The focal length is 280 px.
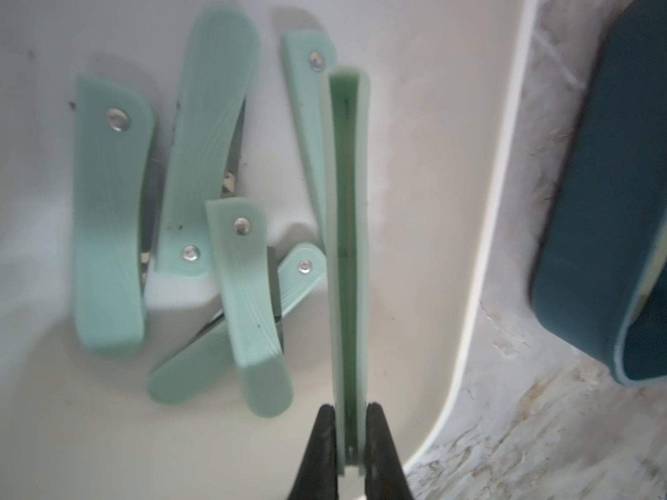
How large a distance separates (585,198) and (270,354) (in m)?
0.20

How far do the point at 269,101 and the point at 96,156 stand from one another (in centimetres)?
6.2

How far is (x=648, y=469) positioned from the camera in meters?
0.41

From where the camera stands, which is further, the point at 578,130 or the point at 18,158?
the point at 578,130

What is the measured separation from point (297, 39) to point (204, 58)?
3.4cm

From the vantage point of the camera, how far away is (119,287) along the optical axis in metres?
0.11

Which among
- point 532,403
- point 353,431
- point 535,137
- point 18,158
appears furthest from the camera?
point 532,403

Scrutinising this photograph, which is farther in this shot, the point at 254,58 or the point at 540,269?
the point at 540,269

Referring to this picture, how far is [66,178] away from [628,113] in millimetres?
269

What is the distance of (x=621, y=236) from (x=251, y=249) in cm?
19.5

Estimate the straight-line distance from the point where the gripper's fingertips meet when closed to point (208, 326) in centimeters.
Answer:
7.5

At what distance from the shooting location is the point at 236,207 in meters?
0.11

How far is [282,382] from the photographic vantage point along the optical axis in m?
0.13

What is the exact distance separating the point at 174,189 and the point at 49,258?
0.05m

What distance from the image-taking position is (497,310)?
0.20m

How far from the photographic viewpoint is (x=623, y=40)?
0.16m

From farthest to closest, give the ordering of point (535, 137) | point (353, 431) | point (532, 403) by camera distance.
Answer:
point (532, 403)
point (535, 137)
point (353, 431)

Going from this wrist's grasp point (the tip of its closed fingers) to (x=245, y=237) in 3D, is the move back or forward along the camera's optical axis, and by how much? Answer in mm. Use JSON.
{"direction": "forward", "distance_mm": 20}

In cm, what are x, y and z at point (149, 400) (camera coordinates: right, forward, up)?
(-8.2, 12.9, -6.3)

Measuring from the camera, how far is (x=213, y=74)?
4.13 inches

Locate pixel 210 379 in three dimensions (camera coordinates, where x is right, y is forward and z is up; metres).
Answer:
(-0.056, 0.130, -0.055)

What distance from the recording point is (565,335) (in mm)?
179

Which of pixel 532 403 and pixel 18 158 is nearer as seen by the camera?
pixel 18 158

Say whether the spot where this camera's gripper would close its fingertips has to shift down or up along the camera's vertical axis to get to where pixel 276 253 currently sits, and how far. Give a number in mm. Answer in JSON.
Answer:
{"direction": "up", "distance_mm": 51}

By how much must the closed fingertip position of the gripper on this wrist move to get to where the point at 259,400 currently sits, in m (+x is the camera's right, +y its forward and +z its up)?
(-0.040, 0.034, -0.010)

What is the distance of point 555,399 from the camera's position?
0.850ft

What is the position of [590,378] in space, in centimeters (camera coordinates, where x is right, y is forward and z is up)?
(27.1, 27.3, -12.7)
